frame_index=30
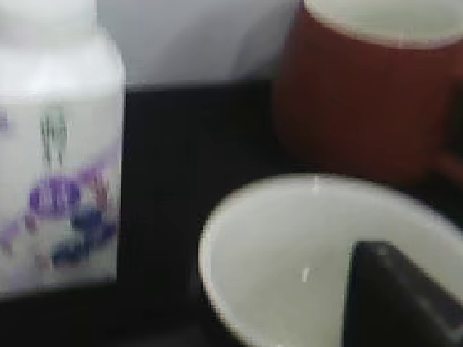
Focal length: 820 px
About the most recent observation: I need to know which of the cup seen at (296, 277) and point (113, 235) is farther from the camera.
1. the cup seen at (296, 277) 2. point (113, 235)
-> 2
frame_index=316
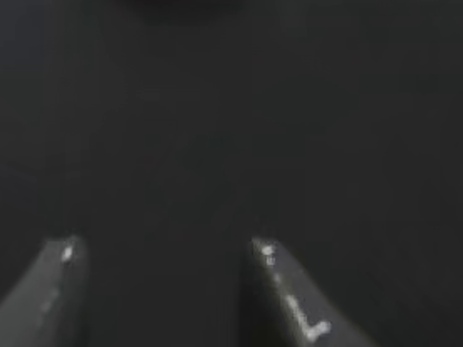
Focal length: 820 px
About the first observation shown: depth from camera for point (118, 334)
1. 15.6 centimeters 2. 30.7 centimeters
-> 2
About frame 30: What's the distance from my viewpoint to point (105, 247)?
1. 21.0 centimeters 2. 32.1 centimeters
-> 2
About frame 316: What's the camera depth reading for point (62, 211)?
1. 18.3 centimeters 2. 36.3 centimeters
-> 2
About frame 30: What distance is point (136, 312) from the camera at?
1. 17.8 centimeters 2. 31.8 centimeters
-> 2
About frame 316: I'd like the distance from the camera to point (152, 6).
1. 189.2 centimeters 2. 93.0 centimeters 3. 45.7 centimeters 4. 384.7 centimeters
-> 3
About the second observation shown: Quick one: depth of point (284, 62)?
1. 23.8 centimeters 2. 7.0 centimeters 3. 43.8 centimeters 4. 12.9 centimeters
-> 3
